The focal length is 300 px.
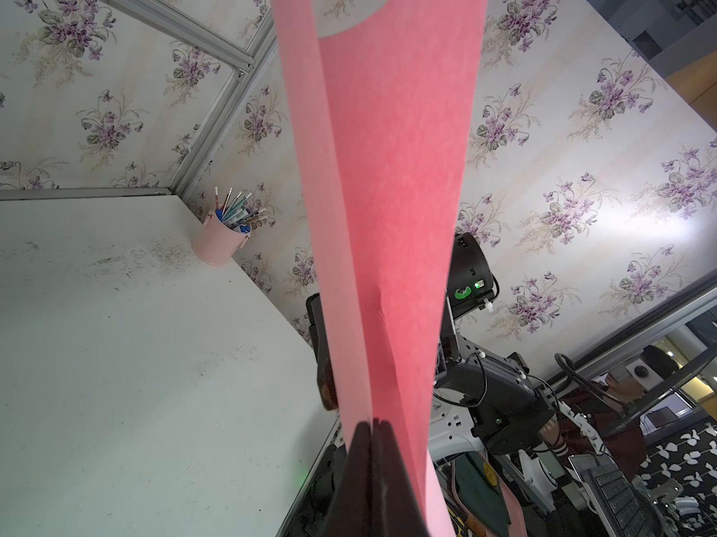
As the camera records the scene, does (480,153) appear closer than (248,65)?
Yes

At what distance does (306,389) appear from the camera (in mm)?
737

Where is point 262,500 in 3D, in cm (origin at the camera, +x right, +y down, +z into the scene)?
(-15.9, 36.5, 52.0)

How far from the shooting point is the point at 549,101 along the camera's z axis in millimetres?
600

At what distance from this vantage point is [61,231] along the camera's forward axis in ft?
1.918

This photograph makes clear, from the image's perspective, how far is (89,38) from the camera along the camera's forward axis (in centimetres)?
51.9

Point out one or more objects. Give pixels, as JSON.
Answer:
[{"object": "pink paper", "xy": [393, 186]}]

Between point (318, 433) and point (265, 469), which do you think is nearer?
point (265, 469)

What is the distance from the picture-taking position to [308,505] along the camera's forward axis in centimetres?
55.6

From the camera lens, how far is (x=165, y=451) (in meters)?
0.476

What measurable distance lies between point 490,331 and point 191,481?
66.0cm

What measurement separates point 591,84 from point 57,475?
102.6 cm

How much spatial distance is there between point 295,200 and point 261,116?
8.61 inches

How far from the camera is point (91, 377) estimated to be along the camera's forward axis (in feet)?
1.555

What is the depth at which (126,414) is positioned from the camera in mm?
473

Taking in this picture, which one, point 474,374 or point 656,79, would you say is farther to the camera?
point 656,79

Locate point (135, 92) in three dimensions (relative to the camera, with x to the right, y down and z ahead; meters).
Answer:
(-0.450, -0.335, 0.635)

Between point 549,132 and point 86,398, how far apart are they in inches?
36.22
